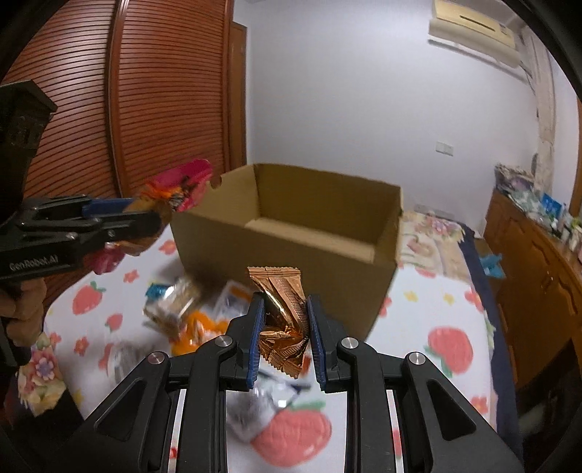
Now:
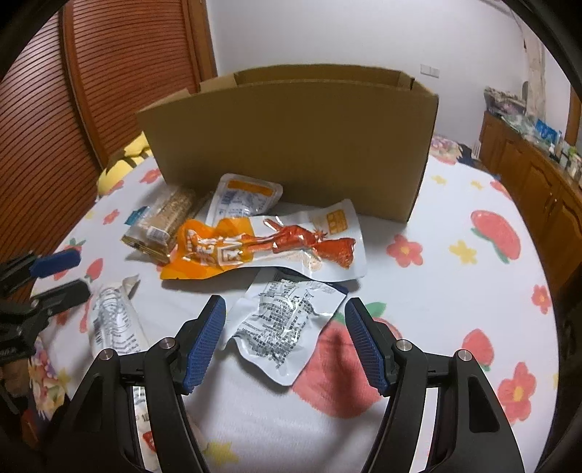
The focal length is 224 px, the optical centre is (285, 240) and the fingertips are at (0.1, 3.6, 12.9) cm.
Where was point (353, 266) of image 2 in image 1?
[306, 374]
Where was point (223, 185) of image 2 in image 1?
[227, 290]
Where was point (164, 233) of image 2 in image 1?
[178, 318]
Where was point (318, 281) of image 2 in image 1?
[280, 381]
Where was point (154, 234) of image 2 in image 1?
[170, 317]
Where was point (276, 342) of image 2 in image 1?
[244, 413]
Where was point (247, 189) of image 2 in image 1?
[245, 298]
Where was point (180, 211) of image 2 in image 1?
[192, 301]
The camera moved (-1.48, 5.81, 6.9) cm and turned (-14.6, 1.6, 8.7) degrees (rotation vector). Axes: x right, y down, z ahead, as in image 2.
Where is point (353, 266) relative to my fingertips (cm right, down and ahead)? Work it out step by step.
Match in image 1: (306, 374)
Lens distortion: too large to triangulate
Depth ≈ 14.7 cm
Right of the camera ≈ 4.6 cm
Down from the camera ≈ 1.8 cm
Offset = (right, down, depth) − fingertips = (4.6, 1.8, 14.7) − (0.1, 3.6, 12.9) = (4.5, -1.8, 1.8) cm
Between the fingers? no
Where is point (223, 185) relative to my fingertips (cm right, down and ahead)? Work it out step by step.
Match in image 1: (227, 290)
Lens distortion: too large to triangulate
Depth ≈ 21.5 cm
Right of the camera ≈ -6.2 cm
Down from the camera ≈ -5.5 cm
Offset = (right, down, depth) − fingertips = (-6.2, -5.5, 21.5) − (0.1, 3.6, 12.9) = (-6.3, -9.1, 8.6) cm
Between the fingers? no
